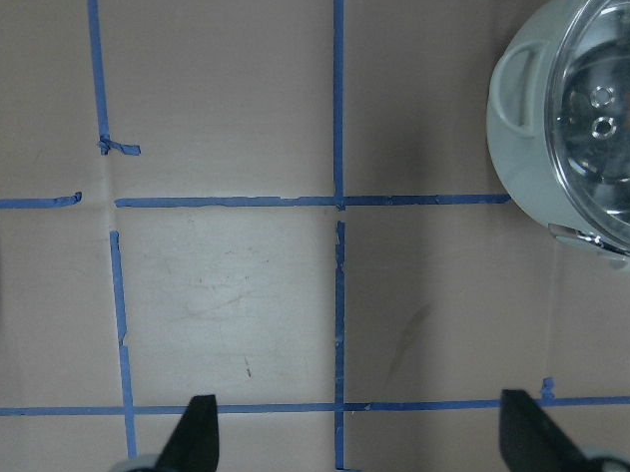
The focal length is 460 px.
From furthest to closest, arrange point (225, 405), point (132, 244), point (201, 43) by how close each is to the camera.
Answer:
point (225, 405) > point (132, 244) > point (201, 43)

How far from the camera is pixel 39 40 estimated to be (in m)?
0.46

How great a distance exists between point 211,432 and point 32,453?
53.6 cm

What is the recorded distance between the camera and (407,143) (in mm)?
478

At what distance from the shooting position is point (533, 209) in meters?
0.42

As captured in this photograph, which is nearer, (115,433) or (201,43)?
(201,43)

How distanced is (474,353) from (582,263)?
153 millimetres

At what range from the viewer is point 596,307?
0.51 m

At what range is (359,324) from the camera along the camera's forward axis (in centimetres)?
51.4

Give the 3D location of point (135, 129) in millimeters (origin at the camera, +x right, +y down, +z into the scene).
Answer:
(-183, -109, 474)

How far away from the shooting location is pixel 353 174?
484 millimetres

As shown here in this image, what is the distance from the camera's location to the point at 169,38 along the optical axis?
1.501 ft

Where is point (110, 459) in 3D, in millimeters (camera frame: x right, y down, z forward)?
(-239, 262, 542)

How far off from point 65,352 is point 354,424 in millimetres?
337

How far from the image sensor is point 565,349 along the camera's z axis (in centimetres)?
52.1

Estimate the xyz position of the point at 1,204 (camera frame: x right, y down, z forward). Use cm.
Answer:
(-32.8, -3.3, 48.6)

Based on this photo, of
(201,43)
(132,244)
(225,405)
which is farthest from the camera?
(225,405)

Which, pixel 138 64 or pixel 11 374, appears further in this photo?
pixel 11 374

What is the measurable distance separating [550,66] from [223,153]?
0.31 metres

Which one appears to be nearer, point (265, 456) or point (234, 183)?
point (234, 183)

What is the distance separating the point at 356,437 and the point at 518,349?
0.694 feet

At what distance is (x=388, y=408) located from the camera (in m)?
0.53

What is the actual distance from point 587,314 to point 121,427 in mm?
546
